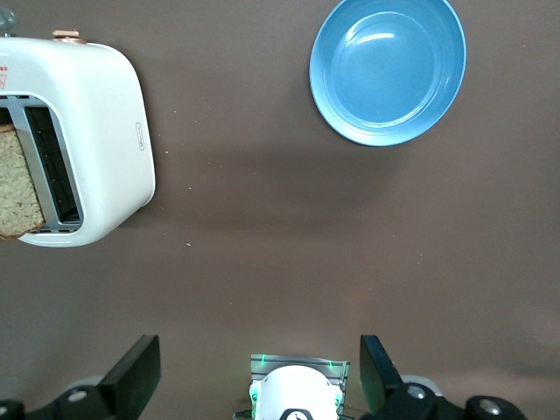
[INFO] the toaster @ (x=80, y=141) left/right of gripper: Left.
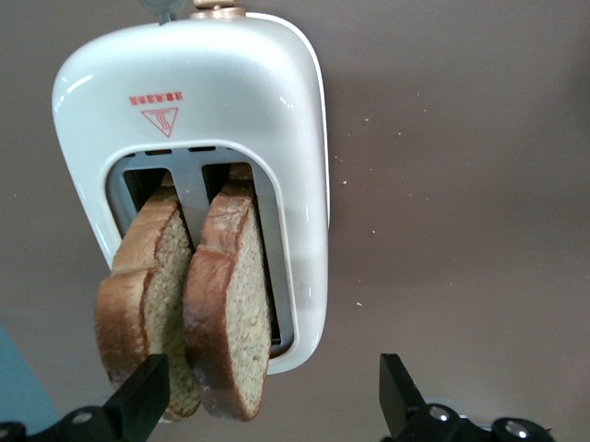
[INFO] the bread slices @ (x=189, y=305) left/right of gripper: Left.
